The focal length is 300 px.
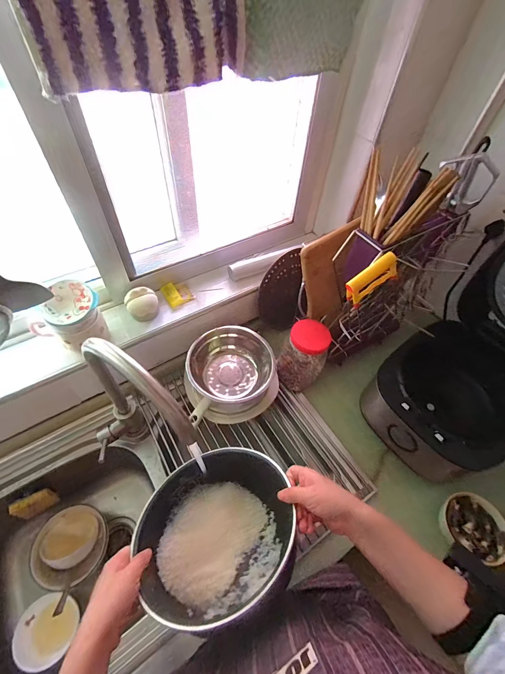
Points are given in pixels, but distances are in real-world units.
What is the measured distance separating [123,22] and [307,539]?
78.4 cm

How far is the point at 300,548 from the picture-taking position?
1.839 ft

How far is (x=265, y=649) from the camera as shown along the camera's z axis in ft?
1.05

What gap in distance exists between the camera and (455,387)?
711 mm

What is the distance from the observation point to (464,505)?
56.8cm

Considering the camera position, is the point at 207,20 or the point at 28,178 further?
the point at 28,178

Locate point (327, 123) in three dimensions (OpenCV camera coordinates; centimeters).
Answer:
(16.3, -46.1, 64.5)

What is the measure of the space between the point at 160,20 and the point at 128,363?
36.7 centimetres

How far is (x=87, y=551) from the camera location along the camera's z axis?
2.212ft

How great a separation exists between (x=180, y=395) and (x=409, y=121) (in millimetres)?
849

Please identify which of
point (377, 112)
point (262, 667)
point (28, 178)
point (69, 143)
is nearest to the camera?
point (262, 667)

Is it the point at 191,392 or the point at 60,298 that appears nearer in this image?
the point at 60,298

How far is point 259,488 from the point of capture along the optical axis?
2.153ft

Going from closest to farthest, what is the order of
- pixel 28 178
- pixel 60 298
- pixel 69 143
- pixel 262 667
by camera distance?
pixel 262 667, pixel 69 143, pixel 28 178, pixel 60 298

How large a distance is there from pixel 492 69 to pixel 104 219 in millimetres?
753

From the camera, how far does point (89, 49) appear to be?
0.997 ft

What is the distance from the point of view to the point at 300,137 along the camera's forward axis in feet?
2.66

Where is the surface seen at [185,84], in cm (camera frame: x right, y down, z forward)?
(-7.9, -29.6, 35.0)

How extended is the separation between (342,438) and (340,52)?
0.71m

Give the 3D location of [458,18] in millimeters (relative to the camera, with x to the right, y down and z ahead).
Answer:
(383, -590, 555)

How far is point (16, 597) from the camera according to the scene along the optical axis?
625mm

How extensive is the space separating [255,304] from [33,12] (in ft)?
1.89

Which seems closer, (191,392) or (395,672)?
(395,672)
